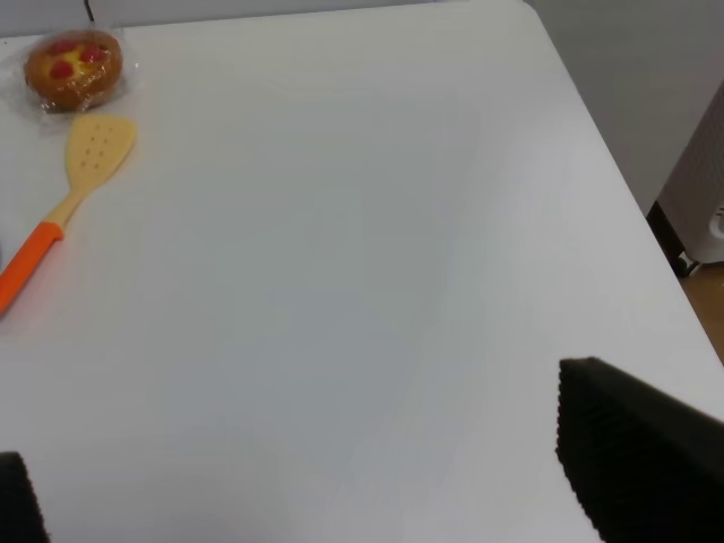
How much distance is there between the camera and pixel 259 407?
39.8 centimetres

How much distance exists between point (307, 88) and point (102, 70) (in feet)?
0.535

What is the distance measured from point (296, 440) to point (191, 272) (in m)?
0.141

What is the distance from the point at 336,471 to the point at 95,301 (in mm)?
191

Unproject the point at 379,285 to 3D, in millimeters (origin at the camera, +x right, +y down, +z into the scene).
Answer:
(10, 9, 455)

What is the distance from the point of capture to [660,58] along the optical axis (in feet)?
2.544

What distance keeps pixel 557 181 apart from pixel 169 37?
0.361 metres

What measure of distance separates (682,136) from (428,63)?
0.451 meters

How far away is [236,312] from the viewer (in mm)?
439

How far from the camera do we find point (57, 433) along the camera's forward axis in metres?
0.386

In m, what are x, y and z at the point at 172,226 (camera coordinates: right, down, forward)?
(-0.134, -0.032, 0.482)

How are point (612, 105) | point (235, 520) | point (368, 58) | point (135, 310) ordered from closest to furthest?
point (235, 520) < point (135, 310) < point (368, 58) < point (612, 105)

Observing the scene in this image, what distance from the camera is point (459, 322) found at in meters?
0.438

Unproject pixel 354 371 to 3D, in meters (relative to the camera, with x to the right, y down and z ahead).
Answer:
(-0.006, 0.060, 0.414)

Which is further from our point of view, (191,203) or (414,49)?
(414,49)

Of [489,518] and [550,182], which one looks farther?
[550,182]

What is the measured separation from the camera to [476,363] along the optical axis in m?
0.420

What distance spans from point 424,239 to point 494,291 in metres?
0.062

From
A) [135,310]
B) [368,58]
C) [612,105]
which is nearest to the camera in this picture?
[135,310]

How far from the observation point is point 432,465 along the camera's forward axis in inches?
14.94

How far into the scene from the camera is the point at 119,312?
0.436 meters

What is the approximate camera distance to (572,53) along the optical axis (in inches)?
29.38

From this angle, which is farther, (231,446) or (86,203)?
(86,203)
